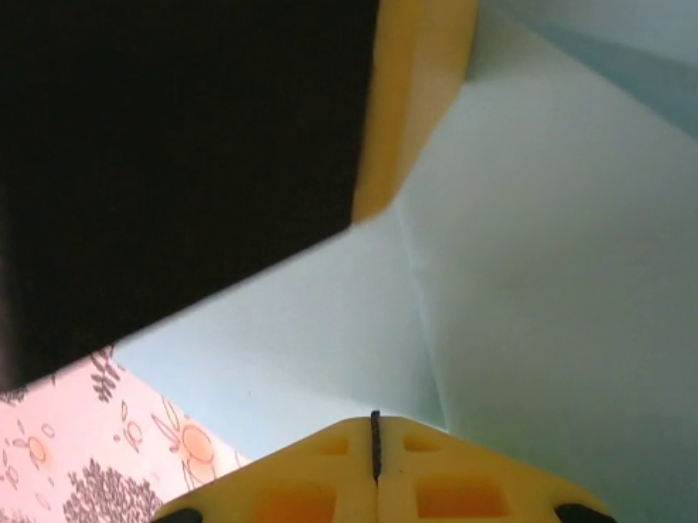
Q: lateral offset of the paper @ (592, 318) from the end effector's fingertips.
I'd say 30 millimetres to the right.
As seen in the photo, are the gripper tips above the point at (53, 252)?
No.
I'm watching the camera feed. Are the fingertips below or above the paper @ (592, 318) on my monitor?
In the image, the fingertips are below the paper @ (592, 318).
